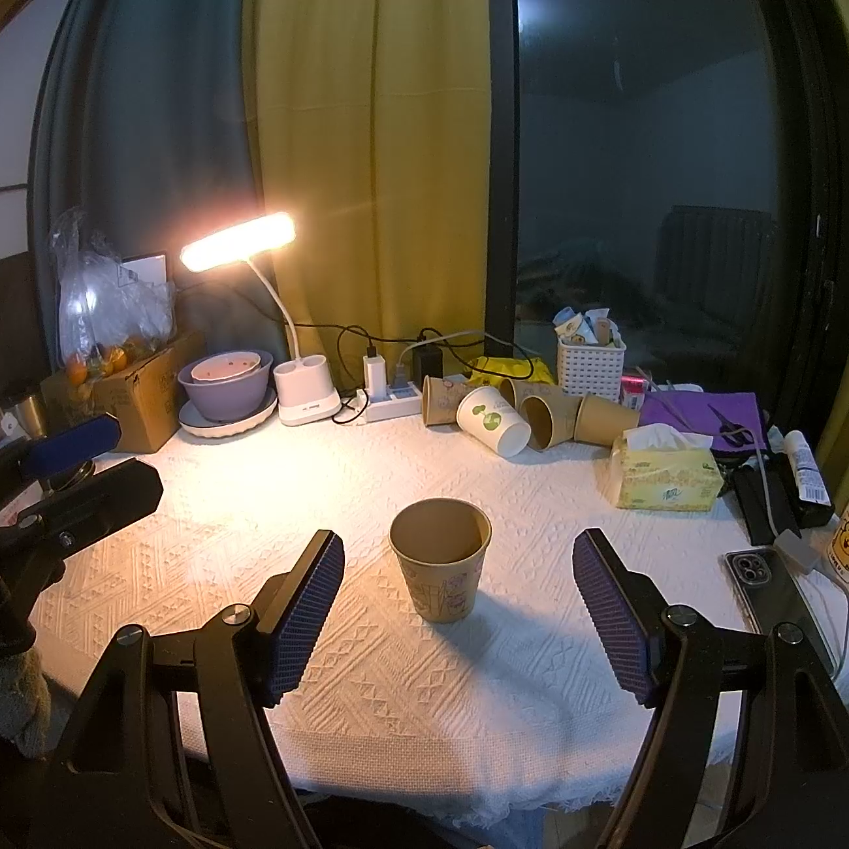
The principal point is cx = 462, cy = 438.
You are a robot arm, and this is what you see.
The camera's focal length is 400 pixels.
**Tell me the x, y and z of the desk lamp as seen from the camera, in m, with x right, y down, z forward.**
(-0.243, -0.058, 0.605)

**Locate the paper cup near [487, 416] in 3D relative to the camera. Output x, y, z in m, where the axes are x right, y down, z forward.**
(0.036, -0.013, 0.498)

